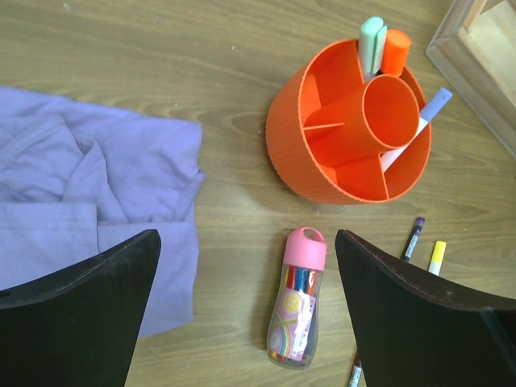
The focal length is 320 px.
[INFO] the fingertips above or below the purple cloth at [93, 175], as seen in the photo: Below.
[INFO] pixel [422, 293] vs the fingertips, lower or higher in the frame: Lower.
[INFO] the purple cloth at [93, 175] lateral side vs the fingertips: Left.
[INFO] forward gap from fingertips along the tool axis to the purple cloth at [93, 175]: 10 centimetres.
